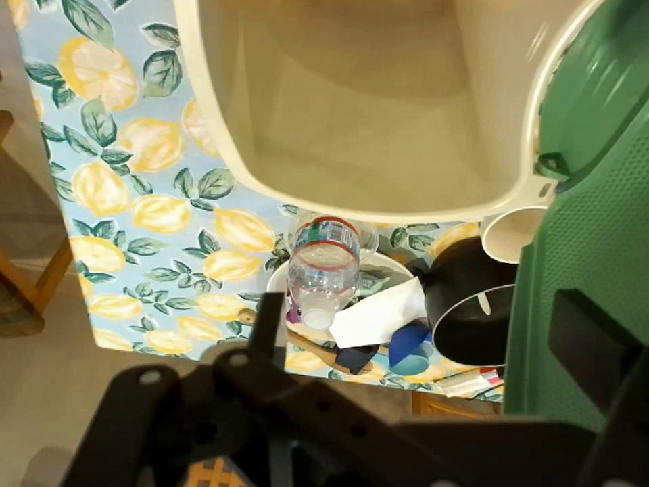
**Report the depth value at the spot at pixel (57, 366).**
~67.4 in

**Looking at this photo, would you say the spot at pixel (268, 389) is nearer to the camera than the spot at pixel (484, 266)?**
yes

**Which is closer to where the photo was taken from, the spot at pixel (210, 404) or the spot at pixel (8, 303)?**
the spot at pixel (210, 404)

**How far off is the spot at pixel (201, 387) from whoever took this picture?**
~4.5 in

**Tell me how far into the scene the spot at pixel (436, 467) sits, measured from the camera.**
~2.9 in

**Now find how far the spot at pixel (268, 389) is from the spot at pixel (57, 366).**
~74.3 in

**How far is it from the spot at pixel (210, 404) over to the spot at pixel (8, 303)?**
~60.4 in

